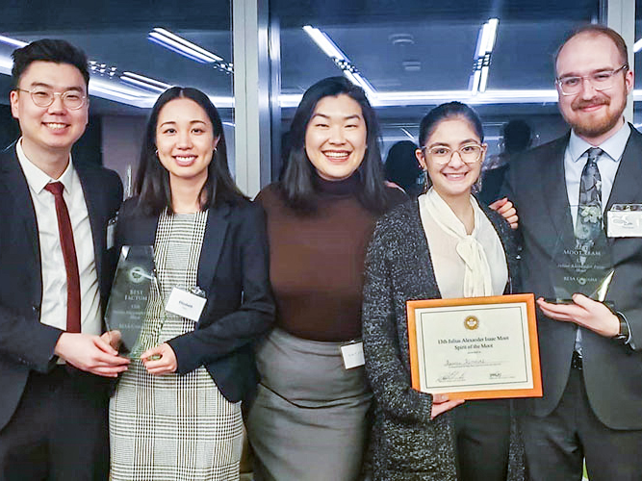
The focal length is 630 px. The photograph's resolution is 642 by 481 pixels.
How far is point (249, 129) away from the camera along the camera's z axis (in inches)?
115

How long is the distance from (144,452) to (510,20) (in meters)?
2.63

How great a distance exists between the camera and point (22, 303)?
1.82 m

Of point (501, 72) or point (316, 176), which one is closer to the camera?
point (316, 176)

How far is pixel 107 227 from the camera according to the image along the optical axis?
1990 mm

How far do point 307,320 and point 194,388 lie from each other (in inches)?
15.7

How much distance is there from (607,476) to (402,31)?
7.69ft

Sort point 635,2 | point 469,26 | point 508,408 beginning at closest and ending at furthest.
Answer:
point 508,408 < point 635,2 < point 469,26

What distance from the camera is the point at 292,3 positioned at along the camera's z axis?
3.17m

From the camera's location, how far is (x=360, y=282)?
6.49 feet

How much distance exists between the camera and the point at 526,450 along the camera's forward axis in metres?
1.94

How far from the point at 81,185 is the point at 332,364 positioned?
0.98 meters

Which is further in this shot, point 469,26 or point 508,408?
point 469,26

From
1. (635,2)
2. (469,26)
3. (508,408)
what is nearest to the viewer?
(508,408)

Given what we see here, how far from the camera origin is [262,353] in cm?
206

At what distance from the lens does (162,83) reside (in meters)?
3.27

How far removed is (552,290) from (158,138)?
1272 millimetres

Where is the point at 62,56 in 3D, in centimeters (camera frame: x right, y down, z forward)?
(-78, -56, 191)

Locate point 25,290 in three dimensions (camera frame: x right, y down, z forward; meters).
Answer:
(-0.85, 0.14, 1.82)

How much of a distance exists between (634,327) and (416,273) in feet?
2.05

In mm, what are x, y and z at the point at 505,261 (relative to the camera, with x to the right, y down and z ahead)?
(559, 63, 1891)

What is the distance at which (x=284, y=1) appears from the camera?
10.4 feet

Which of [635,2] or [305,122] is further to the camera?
[635,2]
